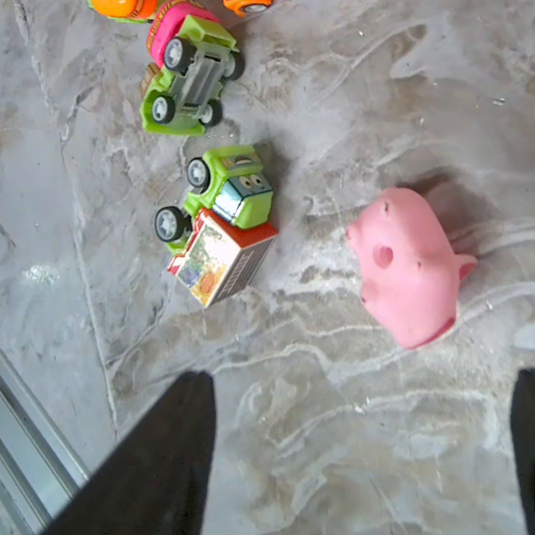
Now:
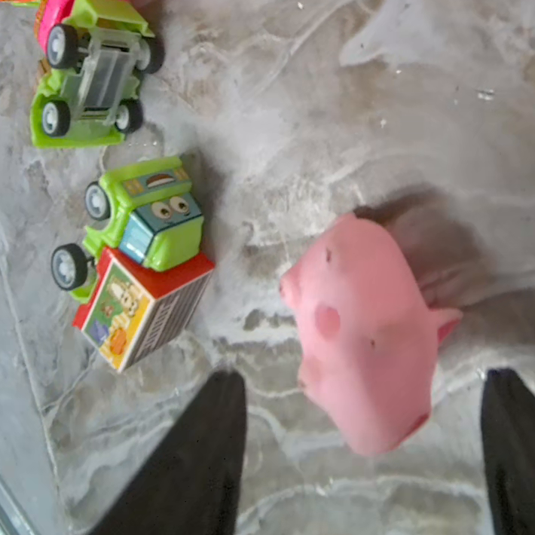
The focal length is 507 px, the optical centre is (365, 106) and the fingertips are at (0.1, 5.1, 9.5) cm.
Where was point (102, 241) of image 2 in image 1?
[199, 203]
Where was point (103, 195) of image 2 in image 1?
[204, 167]
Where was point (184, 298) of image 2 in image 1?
[254, 256]
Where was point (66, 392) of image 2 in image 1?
[132, 346]
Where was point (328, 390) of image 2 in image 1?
[384, 303]
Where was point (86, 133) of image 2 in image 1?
[180, 124]
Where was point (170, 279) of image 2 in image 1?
[250, 236]
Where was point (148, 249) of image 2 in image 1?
[236, 210]
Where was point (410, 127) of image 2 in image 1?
[442, 124]
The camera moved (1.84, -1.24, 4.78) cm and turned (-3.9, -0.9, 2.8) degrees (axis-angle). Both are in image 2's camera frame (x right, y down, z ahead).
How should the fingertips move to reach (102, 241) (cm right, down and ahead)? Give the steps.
Same point in image 1: (199, 203)
Lens distortion: small
With the camera's turn undone = (199, 203) rotated by (3.9, 0.9, -2.8) degrees = (214, 175)
Parallax in x = 214 − 102 = 112 px
Pixels from centre = 214 − 365 = -151 px
Depth = (focal length × move right − pixels from centre × move ahead) / parallax = (507 × 1.84 − (-151) × 4.78) / 112 = (932.88 − (-721.78)) / 112 = 1654.66 / 112 = 14.8 cm
Right of the camera ≈ -7.7 cm
Down from the camera ≈ 3.7 cm
Offset = (right, down, depth) − fingertips = (-7.7, 3.7, 14.8) − (0.1, 5.1, 9.5) = (-7.8, -1.4, 5.3) cm
Between the fingers? no
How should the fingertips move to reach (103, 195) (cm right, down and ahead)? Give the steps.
Same point in image 1: (204, 167)
Lens distortion: small
With the camera's turn undone = (204, 167) rotated by (3.9, 0.9, -2.8) degrees = (216, 140)
Parallax in x = 216 − 103 = 113 px
Pixels from centre = 216 − 365 = -149 px
Depth = (focal length × move right − pixels from centre × move ahead) / parallax = (507 × 1.84 − (-149) × 4.78) / 113 = (932.88 − (-712.22)) / 113 = 1645.1 / 113 = 14.6 cm
Right of the camera = (x − centre x) × depth / focal length = (103 − 365) × 14.6 / 507 = -7.5 cm
Down from the camera = (y − centre y) × depth / focal length = (195 − 106) × 14.6 / 507 = 2.6 cm
Offset = (right, down, depth) − fingertips = (-7.5, 2.6, 14.6) − (0.1, 5.1, 9.5) = (-7.6, -2.5, 5.1) cm
Between the fingers? no
